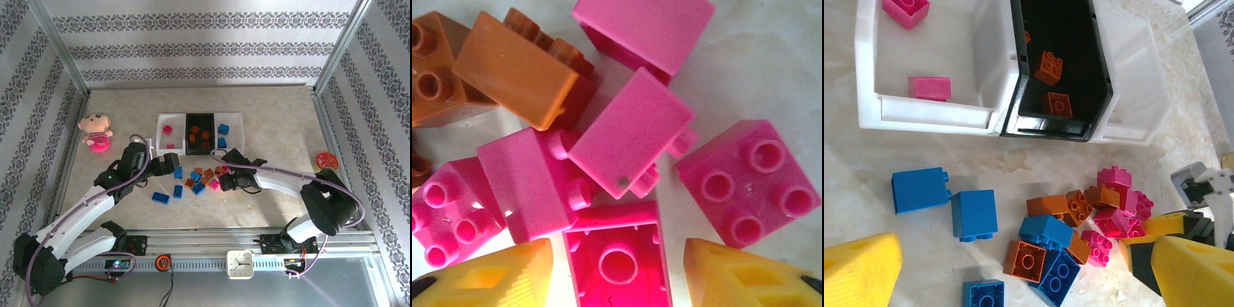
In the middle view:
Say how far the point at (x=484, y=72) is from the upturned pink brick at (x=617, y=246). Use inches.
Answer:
2.6 in
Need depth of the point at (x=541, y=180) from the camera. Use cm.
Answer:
7.1 cm
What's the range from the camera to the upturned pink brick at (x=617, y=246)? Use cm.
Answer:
8.2 cm
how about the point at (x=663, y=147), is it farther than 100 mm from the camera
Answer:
no
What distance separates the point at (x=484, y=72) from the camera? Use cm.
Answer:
6.9 cm
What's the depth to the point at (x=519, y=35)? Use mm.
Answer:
66 mm
